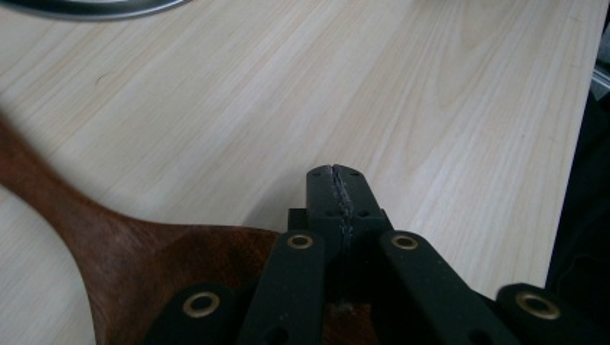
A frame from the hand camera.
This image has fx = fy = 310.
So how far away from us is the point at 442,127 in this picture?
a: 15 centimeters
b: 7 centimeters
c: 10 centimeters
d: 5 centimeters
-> a
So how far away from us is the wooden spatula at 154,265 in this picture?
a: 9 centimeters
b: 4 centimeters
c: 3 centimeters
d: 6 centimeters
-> a
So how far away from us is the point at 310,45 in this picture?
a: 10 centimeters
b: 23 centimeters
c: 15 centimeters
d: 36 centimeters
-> c
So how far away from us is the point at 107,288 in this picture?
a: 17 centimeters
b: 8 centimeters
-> b
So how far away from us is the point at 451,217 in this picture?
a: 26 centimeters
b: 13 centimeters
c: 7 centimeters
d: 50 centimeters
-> b
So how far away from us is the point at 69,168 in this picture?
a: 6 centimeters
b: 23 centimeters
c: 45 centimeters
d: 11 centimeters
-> d
